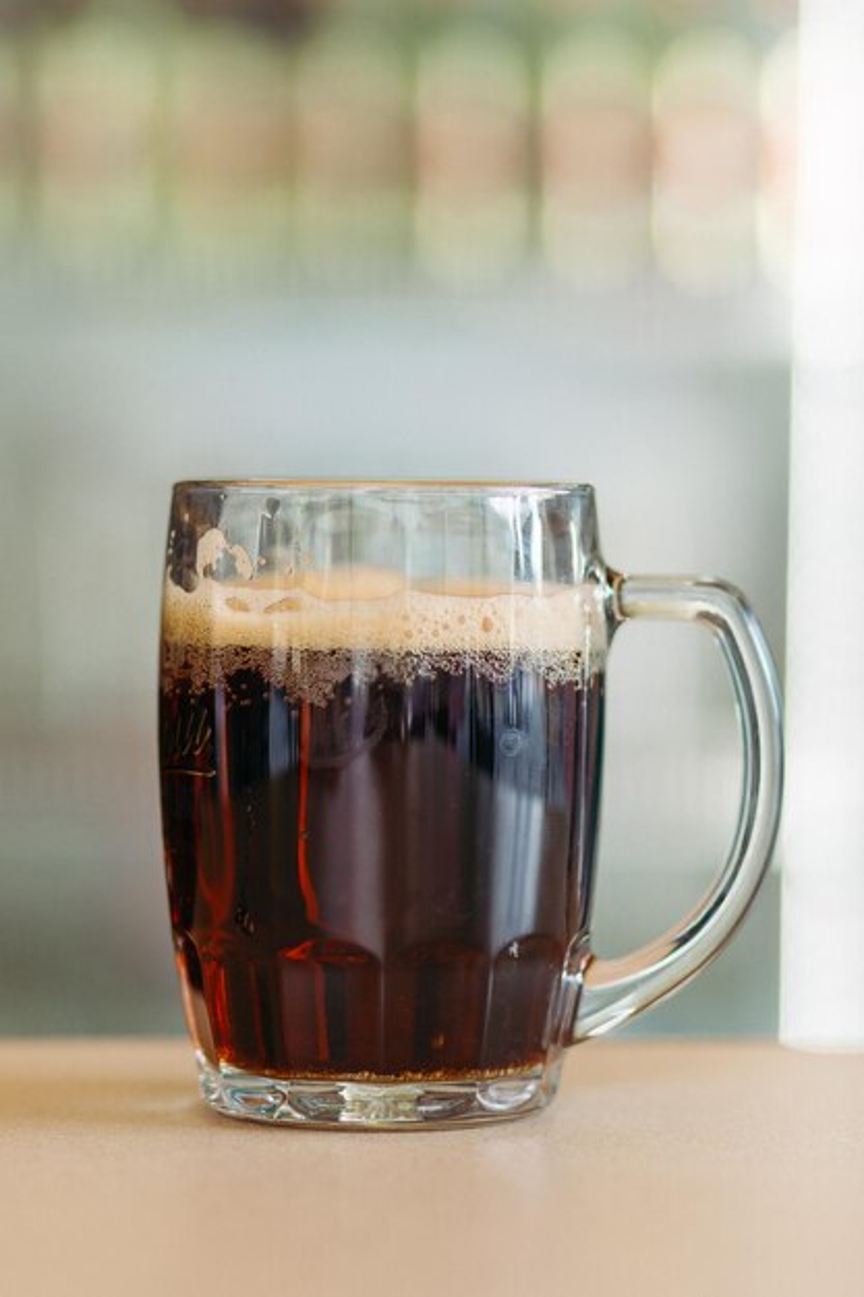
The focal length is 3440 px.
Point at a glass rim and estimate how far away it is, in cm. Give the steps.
Position in the image: (384, 485)
Edges: (177, 485), (591, 485)
Apparent span = 591 - 177 = 414 px
Actual span ~ 8.3 cm
Distance from the camera = focal length * actual span / apparent span = 3440 * 8.3 / 414 = 69.0 cm
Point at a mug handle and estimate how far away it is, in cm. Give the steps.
Position in the image: (755, 813)
Edges: (664, 995), (738, 593)
Apparent span = sqrt((738 - 664)**2 + (995 - 593)**2) = 409 px
Actual span ~ 8.5 cm
Distance from the camera = focal length * actual span / apparent span = 3440 * 8.5 / 409 = 71.5 cm
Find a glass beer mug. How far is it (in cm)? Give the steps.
Position in the image: (409, 792)
Edges: (402, 1121), (421, 487)
Apparent span = sqrt((421 - 402)**2 + (1121 - 487)**2) = 634 px
Actual span ~ 12.7 cm
Distance from the camera = focal length * actual span / apparent span = 3440 * 12.7 / 634 = 68.9 cm
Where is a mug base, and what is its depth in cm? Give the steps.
Position in the image: (376, 1101)
Edges: (202, 1092), (550, 1101)
Apparent span = sqrt((550 - 202)**2 + (1101 - 1092)**2) = 348 px
Actual span ~ 7.0 cm
Distance from the camera = focal length * actual span / apparent span = 3440 * 7.0 / 348 = 69.2 cm
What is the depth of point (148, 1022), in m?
0.83
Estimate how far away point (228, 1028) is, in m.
0.70
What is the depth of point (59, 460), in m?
0.83
